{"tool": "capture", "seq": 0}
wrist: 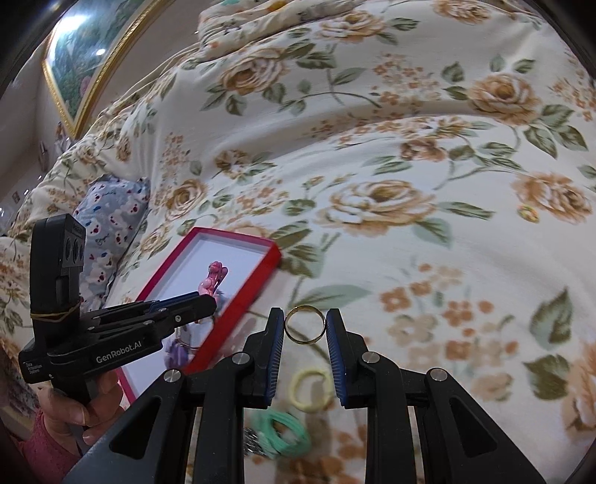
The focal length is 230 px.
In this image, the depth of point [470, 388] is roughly 11 cm.
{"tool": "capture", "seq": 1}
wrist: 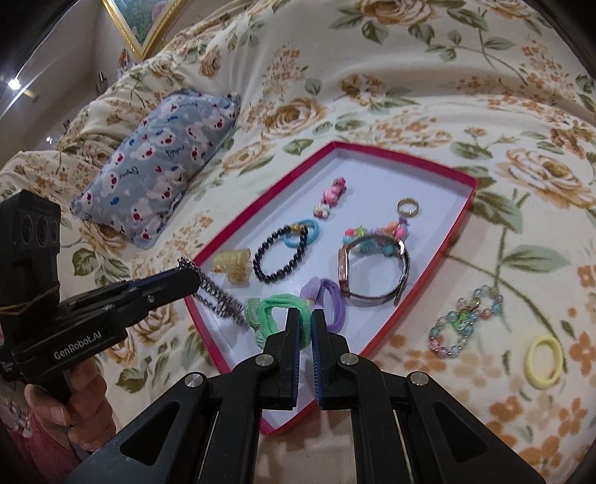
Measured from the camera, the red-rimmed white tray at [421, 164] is 22 cm away.
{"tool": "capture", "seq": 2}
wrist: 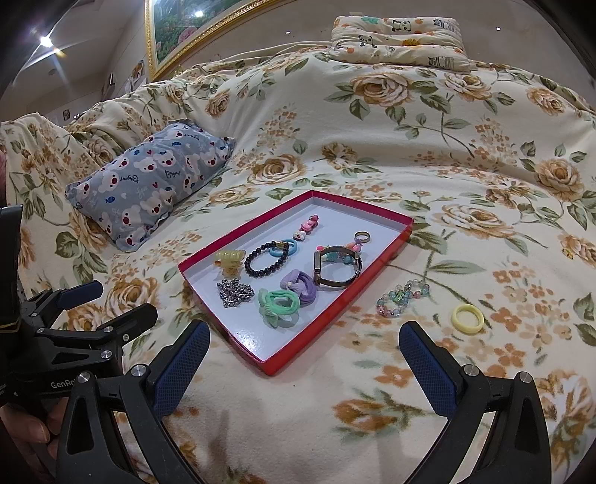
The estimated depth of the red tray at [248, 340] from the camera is 22 cm.
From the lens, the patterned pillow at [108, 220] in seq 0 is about 56 cm away.
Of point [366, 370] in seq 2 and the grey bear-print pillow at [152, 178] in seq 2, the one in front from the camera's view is point [366, 370] in seq 2.
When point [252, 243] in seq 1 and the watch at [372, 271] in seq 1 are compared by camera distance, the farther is point [252, 243] in seq 1.
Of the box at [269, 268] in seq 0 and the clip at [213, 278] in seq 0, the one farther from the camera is the box.
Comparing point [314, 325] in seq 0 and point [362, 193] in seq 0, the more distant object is point [362, 193] in seq 0.
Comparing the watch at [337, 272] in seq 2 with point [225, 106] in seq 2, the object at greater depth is point [225, 106] in seq 2.
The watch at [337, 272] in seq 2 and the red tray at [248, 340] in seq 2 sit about 14 cm from each other.
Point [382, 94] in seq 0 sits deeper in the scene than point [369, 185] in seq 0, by 5 cm.
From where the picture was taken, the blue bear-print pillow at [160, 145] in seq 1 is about 49 cm away.
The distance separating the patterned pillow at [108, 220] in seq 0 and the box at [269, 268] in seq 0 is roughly 68 cm.
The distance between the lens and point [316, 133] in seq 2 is 59 cm.
